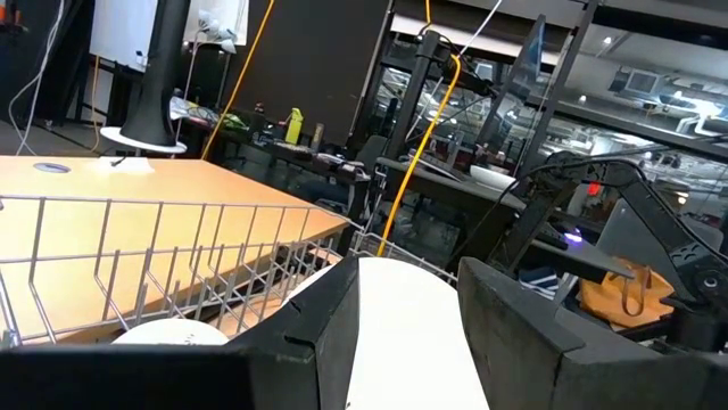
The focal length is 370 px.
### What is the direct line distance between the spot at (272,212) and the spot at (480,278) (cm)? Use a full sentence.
The spot at (272,212) and the spot at (480,278) sit about 111.7 centimeters from each other.

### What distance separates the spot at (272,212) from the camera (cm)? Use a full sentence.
The depth of the spot at (272,212) is 115.5 centimeters.

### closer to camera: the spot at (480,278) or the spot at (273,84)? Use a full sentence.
Out of the spot at (480,278) and the spot at (273,84), closest to the camera is the spot at (480,278).

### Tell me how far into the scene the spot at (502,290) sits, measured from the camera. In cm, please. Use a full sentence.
From where the picture was taken, the spot at (502,290) is about 7.9 centimeters away.

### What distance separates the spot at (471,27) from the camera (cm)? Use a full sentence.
From the look of it, the spot at (471,27) is 286.5 centimeters from the camera.

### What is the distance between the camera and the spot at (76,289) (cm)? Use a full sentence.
The camera depth at the spot at (76,289) is 51.0 centimeters.

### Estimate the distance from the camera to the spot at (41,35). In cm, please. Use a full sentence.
The spot at (41,35) has a depth from the camera of 276.6 centimeters.

